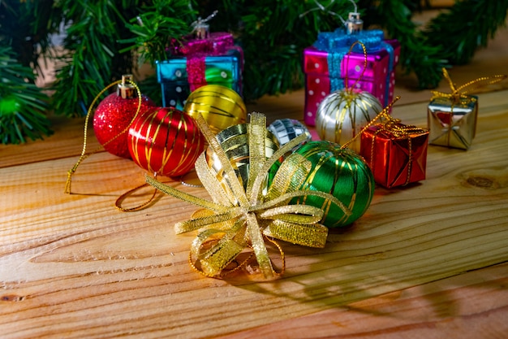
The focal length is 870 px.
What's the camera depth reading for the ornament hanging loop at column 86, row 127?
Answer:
57.6 cm
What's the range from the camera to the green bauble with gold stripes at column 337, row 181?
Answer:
50.8 cm
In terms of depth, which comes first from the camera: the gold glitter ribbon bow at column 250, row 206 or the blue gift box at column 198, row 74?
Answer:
the gold glitter ribbon bow
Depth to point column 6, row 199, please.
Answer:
57.1 cm
